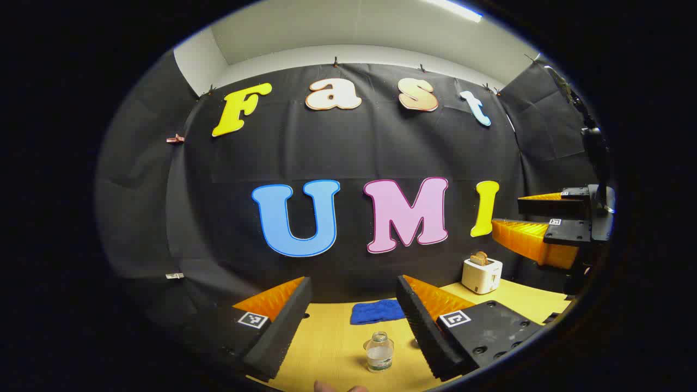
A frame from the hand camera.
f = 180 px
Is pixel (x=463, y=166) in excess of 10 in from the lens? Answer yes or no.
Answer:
yes
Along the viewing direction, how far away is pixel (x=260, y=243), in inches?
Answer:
It's roughly 23.8 in from the lens.
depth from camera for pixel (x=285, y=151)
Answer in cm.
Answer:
60.8 cm or so.
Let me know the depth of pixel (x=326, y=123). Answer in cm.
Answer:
About 62.3 cm.
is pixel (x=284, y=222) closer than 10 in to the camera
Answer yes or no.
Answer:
no
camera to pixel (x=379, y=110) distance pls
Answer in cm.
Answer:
Looks like 63.7 cm.
